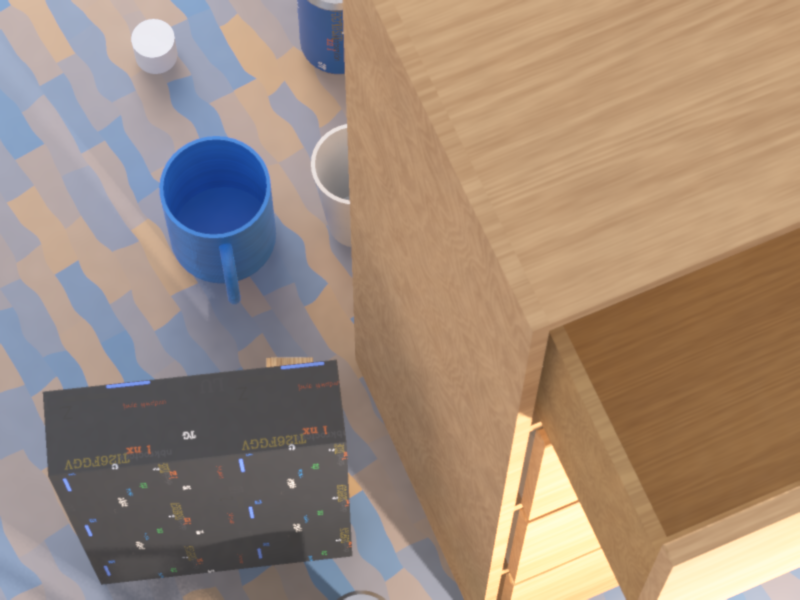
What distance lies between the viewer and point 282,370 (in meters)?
1.506

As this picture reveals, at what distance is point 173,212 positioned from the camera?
1.845 m

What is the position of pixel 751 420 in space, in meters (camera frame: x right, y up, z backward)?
(0.197, -0.068, -1.271)

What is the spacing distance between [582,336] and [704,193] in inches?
6.74

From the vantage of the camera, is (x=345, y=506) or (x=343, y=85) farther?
(x=343, y=85)

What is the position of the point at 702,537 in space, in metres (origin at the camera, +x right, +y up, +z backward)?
(0.146, -0.114, -1.091)

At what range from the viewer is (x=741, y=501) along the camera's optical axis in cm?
125.5

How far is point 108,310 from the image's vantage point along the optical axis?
183.8 centimetres

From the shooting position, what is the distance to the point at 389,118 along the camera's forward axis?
1.263 m

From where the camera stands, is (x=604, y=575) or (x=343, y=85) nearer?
(x=604, y=575)

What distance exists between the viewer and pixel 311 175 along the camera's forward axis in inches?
74.10

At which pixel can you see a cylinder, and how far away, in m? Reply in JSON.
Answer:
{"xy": [154, 46], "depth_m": 1.890}

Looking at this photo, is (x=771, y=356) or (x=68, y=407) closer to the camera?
(x=771, y=356)

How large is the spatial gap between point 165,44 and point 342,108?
0.515ft

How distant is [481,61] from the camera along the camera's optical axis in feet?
3.833

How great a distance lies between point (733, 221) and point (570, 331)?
17.7cm

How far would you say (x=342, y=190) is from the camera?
6.095ft

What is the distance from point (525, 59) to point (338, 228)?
66.6cm
